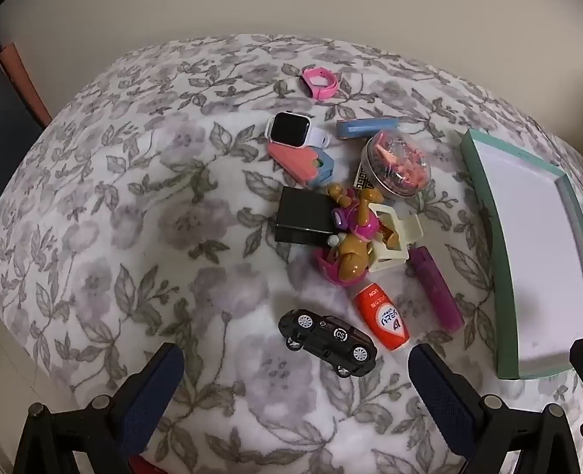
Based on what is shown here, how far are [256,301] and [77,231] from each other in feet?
0.800

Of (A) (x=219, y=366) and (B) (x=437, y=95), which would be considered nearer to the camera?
(A) (x=219, y=366)

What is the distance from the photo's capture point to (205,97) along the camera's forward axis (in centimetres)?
34.3

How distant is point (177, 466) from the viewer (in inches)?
5.48

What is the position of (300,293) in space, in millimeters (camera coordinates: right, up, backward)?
(7, -45, -211)

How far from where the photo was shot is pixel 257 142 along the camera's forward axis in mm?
289

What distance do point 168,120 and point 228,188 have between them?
0.174m

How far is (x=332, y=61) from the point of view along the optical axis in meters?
0.384

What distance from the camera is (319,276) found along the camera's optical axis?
0.711ft

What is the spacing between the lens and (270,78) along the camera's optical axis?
35.9 cm

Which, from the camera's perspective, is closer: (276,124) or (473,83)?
(276,124)

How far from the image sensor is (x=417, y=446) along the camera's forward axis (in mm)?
147

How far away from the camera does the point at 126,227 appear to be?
244mm

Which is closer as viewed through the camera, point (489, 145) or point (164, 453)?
point (164, 453)

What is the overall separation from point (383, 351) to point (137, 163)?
0.338 meters

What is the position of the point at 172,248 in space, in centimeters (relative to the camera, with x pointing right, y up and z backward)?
(-11.1, -0.8, -23.1)

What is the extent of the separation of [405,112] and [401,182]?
0.168 meters

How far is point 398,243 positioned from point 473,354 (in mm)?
125

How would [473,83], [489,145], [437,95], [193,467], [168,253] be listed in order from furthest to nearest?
[473,83] > [437,95] > [489,145] > [168,253] > [193,467]

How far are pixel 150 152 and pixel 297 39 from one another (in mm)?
378

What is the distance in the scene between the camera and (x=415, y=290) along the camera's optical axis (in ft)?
0.686

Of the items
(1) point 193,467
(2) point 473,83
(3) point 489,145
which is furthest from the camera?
(2) point 473,83

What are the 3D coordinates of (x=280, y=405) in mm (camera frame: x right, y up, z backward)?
(-9, -125, -170)
